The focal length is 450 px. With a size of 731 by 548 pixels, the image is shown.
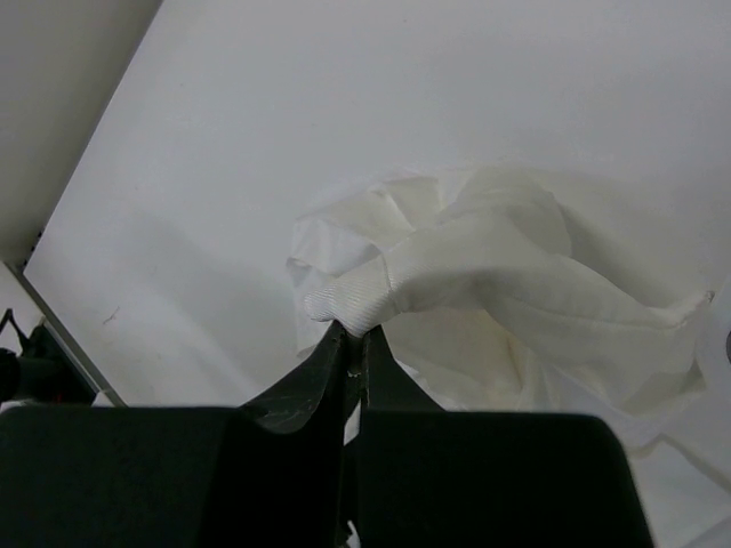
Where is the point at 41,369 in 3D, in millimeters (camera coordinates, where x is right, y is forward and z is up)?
(-471, 625, -139)

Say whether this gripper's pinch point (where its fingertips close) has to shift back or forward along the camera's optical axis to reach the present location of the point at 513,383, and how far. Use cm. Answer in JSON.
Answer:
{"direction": "forward", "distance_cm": 22.3}

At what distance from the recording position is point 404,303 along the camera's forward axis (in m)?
0.15

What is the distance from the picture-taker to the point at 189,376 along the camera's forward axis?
1.817 feet

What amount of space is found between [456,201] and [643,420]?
244 millimetres

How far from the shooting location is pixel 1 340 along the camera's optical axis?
2.447 feet

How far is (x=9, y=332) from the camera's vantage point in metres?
0.74

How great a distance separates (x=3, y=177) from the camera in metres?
0.75

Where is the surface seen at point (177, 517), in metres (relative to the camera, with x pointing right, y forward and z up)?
(-0.013, 0.029, -0.016)

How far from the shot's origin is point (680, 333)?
1.088 feet

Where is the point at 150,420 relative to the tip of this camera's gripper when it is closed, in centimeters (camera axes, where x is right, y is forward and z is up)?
(-1.1, -11.6, 0.8)

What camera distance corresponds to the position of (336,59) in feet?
1.80

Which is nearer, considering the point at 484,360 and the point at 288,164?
the point at 484,360

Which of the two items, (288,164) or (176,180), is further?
(176,180)

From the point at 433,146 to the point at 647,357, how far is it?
276 millimetres

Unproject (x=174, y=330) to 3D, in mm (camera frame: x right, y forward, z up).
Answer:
(-262, 581, -78)

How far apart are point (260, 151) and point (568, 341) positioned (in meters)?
0.44

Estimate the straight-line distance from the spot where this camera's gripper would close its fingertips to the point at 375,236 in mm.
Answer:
313

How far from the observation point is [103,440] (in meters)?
0.03

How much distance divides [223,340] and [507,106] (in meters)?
0.41

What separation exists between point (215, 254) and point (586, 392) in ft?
1.47

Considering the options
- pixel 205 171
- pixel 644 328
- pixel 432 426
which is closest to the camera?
pixel 432 426

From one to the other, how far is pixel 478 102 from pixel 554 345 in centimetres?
26.8

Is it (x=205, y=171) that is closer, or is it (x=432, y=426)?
(x=432, y=426)

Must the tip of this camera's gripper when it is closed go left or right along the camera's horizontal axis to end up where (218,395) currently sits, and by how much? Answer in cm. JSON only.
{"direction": "left", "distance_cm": 17.9}

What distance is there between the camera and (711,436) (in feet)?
1.05

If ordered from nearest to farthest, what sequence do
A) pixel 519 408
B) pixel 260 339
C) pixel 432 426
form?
pixel 432 426, pixel 519 408, pixel 260 339
